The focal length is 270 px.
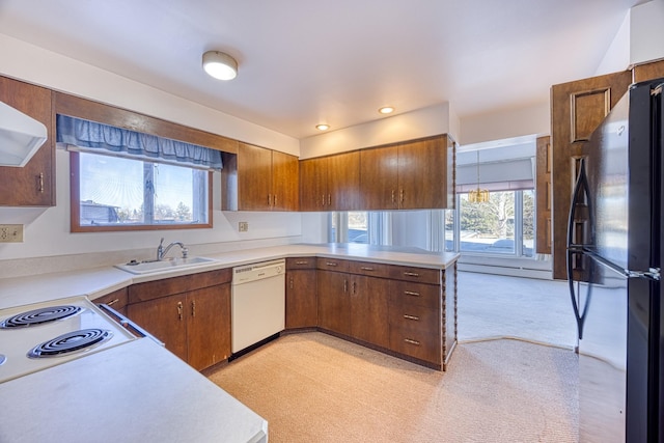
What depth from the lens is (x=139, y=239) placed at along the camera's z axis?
238 centimetres

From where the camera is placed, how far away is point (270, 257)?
2.76 m

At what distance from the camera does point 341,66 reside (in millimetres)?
1962

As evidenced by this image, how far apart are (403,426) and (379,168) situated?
2.32m

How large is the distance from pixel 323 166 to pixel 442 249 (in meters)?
4.39

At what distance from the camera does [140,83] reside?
7.09 ft

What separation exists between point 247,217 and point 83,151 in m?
1.57

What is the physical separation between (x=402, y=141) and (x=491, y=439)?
248 cm

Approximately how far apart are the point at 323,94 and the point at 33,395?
2427 millimetres

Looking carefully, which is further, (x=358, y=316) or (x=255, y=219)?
(x=255, y=219)

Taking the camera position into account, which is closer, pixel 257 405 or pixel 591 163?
pixel 591 163

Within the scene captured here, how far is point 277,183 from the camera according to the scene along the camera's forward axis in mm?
3359

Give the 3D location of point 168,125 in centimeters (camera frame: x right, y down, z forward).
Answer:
(-142, -84, 237)

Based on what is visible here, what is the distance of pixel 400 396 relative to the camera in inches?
77.9

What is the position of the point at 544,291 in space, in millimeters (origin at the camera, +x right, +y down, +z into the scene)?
(3765, 1233, 4824)

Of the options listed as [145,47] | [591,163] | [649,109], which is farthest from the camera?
[145,47]

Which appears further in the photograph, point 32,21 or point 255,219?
point 255,219

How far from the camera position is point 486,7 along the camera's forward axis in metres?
1.41

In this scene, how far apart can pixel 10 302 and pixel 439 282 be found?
103 inches

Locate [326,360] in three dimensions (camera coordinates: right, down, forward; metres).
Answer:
(-0.05, 1.26, 2.46)

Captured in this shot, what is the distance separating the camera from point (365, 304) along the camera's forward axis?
2682 mm

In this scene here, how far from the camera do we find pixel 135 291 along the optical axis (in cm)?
183

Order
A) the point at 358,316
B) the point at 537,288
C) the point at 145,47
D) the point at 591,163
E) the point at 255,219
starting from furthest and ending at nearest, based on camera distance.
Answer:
the point at 537,288
the point at 255,219
the point at 358,316
the point at 145,47
the point at 591,163
